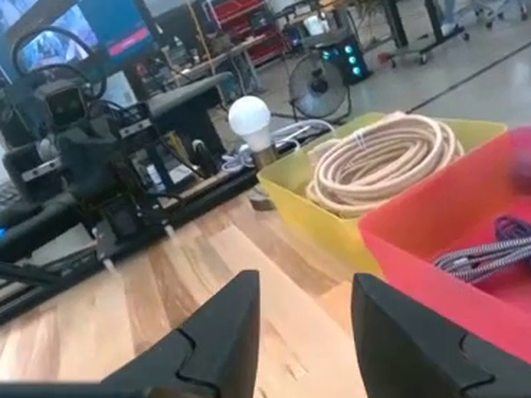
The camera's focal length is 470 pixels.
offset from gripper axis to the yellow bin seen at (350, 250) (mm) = right: 67; down: 129
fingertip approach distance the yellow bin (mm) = 296
